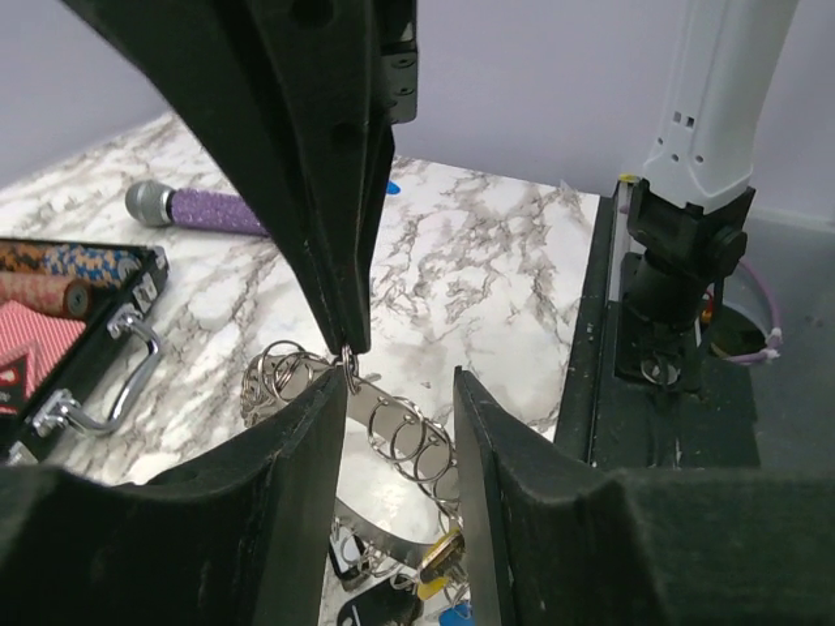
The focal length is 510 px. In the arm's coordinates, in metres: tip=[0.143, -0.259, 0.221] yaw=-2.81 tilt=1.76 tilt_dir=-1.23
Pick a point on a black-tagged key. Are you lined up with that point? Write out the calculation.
Black-tagged key: at (384, 605)
Spot straight below the gripper: below the image
Error right in the image ≈ -0.008 m
Error up in the image ≈ 0.017 m
Image right, in the arm's axes = (cos(yaw), sin(yaw)) = (cos(-2.81), sin(-2.81)) = (-0.946, -0.326)
Image up, in the arm's axes = (-sin(yaw), cos(yaw)) = (0.326, -0.946)
Move = error right · image right + error up · image up = -0.008 · (-0.946, -0.326) + 0.017 · (0.326, -0.946) = (0.013, -0.013) m
New position = tip + move = (0.143, -0.259) + (0.013, -0.013) = (0.156, -0.272) m
Distance to move = √(0.013² + (-0.013)²) = 0.018 m
Lined up (within 0.02 m)? 0.018 < 0.02, so yes
